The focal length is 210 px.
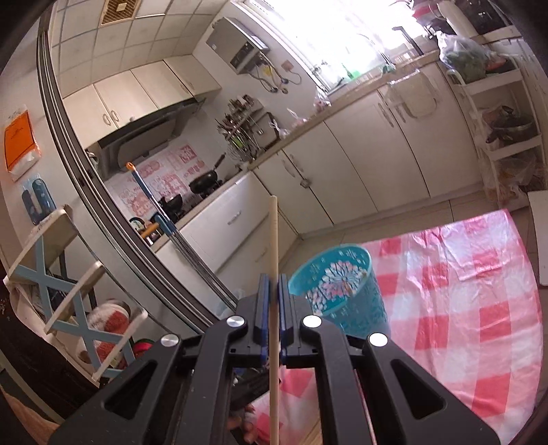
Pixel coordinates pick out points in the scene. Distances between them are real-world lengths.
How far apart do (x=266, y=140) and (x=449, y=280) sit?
70.21 inches

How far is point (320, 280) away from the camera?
12.76 inches

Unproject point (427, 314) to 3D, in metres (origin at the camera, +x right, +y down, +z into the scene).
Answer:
(0.246, 0.136, 0.251)

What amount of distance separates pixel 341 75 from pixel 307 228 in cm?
128.8

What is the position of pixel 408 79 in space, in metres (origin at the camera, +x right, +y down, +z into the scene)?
(0.546, -0.608, 0.558)

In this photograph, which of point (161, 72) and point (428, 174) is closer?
point (428, 174)

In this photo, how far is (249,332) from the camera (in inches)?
3.08

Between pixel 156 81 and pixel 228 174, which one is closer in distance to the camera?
pixel 156 81

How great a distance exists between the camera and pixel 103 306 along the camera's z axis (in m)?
0.36

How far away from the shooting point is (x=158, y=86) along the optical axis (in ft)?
4.31

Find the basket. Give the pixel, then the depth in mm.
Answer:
(339,284), 319 mm

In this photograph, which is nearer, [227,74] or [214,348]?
[214,348]

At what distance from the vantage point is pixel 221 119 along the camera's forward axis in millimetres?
1914

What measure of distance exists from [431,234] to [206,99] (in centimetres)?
216.2

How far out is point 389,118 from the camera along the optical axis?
83.2 cm

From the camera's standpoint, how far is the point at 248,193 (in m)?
1.50

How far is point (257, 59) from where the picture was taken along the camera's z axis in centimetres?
131.9

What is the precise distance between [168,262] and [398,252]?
44.35 inches
